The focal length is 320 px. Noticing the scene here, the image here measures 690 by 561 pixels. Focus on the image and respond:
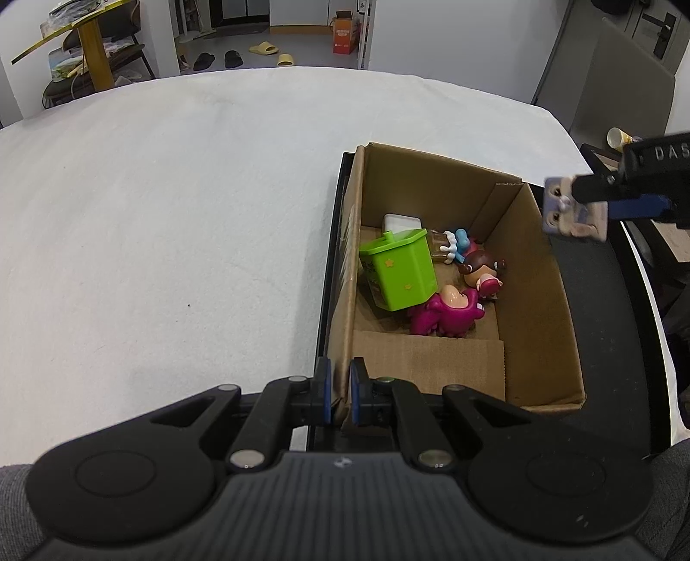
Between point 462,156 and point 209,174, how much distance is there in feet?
1.135

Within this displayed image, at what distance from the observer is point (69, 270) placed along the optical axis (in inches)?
10.86

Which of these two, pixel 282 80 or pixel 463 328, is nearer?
pixel 463 328

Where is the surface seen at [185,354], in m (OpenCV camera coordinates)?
(-0.129, 0.055, 0.243)

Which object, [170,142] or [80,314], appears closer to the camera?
[80,314]

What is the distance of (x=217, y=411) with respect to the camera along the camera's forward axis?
0.254 feet

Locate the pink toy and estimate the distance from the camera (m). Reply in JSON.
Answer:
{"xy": [444, 313], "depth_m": 0.239}

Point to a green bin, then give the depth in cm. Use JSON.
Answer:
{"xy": [399, 272], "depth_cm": 22.0}

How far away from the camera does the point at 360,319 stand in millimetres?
261

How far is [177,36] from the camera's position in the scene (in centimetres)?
195.9

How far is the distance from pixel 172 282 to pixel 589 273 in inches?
18.62

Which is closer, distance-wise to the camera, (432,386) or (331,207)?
(432,386)

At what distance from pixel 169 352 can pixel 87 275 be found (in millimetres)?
153

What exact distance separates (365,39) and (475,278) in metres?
1.582

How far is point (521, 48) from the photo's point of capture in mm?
1033

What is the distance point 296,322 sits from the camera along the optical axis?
0.265 metres

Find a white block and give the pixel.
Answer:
[403,223]

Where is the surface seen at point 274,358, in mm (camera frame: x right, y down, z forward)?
(-51, 55, 248)

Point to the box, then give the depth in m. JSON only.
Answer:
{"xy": [539, 311], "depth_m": 0.208}

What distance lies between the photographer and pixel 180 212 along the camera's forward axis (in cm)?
32.4

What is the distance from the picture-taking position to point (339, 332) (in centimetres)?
16.3
